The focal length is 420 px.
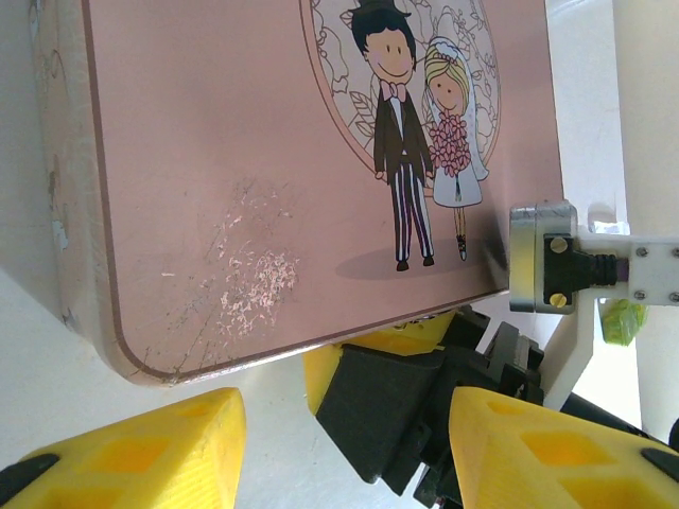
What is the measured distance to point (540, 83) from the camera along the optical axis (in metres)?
0.237

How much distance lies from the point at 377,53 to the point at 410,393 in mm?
126

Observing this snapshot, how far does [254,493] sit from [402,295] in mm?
130

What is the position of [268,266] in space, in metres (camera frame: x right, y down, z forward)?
(-0.020, 0.004, 0.118)

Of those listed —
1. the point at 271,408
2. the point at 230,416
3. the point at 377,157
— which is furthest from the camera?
the point at 271,408

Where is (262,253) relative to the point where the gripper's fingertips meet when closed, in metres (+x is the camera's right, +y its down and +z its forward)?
(-0.023, -0.035, 0.023)

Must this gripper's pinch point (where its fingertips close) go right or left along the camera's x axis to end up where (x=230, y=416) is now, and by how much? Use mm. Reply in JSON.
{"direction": "left", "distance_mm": 23}

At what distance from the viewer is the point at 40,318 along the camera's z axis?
0.493ft

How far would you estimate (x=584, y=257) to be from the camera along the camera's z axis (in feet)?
0.493

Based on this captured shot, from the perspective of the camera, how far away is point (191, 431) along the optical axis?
71 millimetres

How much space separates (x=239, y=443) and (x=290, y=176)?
7.3cm

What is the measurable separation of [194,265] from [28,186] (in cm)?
9.3

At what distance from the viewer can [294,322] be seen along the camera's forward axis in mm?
122

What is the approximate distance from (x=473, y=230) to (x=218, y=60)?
12.6 cm

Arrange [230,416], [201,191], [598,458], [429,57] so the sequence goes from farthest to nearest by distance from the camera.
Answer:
[429,57] → [201,191] → [230,416] → [598,458]

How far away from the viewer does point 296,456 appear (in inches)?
8.60

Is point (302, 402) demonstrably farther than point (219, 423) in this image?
Yes

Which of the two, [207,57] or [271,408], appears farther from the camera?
[271,408]

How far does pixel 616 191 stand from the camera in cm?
57.1

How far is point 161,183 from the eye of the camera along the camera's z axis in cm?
10.0

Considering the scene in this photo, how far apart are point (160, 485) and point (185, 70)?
9.2cm

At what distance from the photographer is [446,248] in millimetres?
171

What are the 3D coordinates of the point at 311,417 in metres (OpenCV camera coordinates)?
(-0.016, 0.089, 0.226)

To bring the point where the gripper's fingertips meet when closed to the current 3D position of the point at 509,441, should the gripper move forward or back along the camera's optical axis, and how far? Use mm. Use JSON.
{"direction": "back", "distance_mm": 28}

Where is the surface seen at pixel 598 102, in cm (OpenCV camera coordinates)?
(34.1, -20.0, 54.3)

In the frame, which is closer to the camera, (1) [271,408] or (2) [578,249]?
(2) [578,249]

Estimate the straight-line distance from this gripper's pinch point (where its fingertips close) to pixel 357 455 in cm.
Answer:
8.4
